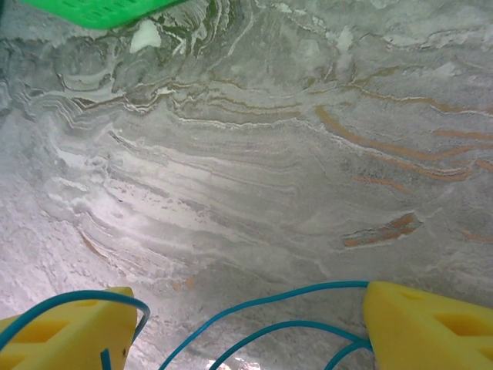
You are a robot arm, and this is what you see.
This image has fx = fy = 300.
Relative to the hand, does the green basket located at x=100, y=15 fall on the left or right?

left

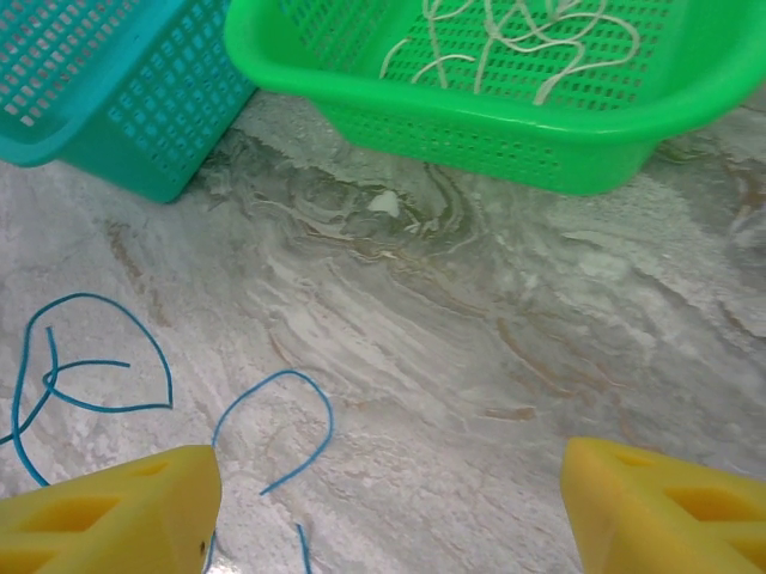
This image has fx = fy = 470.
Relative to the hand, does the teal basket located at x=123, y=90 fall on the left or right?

left

